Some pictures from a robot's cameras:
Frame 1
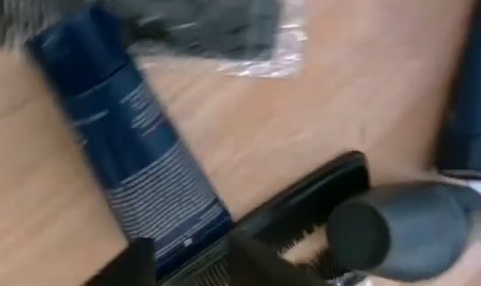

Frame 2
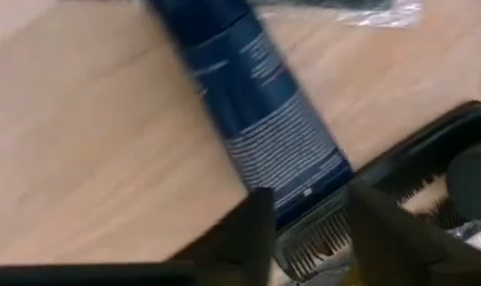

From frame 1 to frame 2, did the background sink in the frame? no
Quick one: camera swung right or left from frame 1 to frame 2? left
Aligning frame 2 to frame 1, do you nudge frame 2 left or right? left
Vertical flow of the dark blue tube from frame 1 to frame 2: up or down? up
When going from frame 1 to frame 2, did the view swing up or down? down
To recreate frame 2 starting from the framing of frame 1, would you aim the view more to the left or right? left
